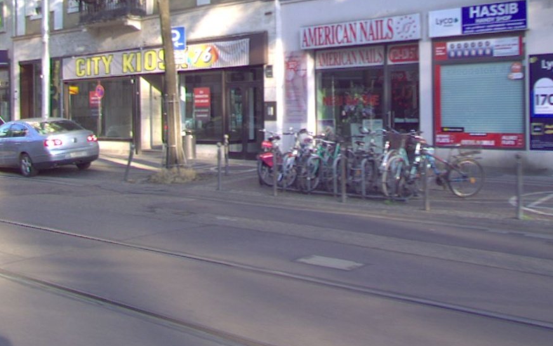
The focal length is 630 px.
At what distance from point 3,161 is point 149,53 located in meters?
5.72

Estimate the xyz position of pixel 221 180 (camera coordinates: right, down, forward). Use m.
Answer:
(-1.24, 0.15, 14.60)

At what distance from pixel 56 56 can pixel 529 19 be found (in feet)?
59.4

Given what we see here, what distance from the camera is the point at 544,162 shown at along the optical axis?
1300 cm

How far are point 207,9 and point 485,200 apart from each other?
37.1ft

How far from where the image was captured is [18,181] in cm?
1619

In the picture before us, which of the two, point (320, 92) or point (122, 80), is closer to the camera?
point (320, 92)

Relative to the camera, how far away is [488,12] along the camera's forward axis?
13.3 metres

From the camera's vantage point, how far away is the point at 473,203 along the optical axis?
33.7 ft

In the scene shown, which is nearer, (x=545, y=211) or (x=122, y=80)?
(x=545, y=211)

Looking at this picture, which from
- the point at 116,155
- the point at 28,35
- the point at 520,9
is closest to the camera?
the point at 520,9

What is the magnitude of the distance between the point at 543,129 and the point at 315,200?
5.26 meters

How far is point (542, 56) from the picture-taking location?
12804 millimetres

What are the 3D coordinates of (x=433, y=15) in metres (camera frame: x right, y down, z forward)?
(3.63, -3.52, 14.18)

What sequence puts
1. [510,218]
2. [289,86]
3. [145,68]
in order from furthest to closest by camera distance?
[145,68] > [289,86] > [510,218]

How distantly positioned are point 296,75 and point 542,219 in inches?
375

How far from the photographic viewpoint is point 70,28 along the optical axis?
24.3 meters

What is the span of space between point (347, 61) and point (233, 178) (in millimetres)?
4357

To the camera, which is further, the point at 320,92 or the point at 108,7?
the point at 108,7

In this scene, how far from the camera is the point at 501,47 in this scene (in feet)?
43.8

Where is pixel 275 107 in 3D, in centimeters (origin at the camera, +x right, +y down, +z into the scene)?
(-2, -177, 1743)

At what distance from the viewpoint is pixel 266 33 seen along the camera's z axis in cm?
1737

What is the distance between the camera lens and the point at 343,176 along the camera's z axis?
10.9 m
